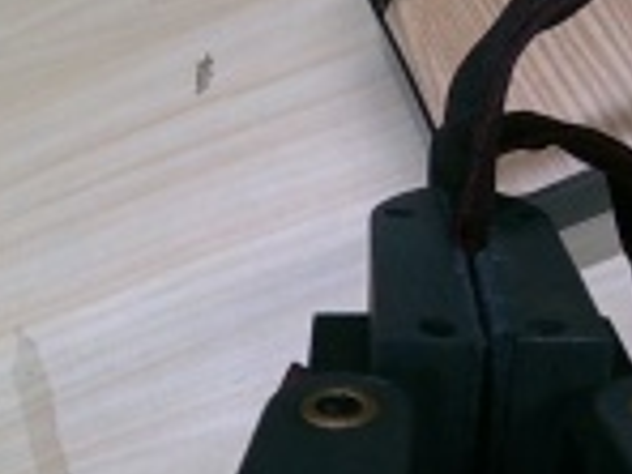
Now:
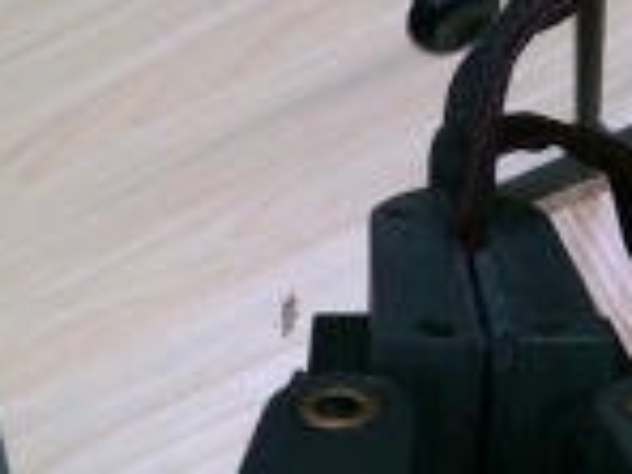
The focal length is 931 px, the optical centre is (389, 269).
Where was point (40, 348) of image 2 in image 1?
out of view
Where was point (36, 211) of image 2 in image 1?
out of view
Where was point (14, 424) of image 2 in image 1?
out of view
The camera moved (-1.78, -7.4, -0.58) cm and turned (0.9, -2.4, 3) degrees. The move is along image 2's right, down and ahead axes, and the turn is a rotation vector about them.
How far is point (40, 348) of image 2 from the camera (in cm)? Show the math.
In image 1: out of view, so can't triangulate
Depth ≈ 34.0 cm
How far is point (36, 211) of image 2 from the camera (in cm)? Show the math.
In image 1: out of view, so can't triangulate
Depth ≈ 36.6 cm
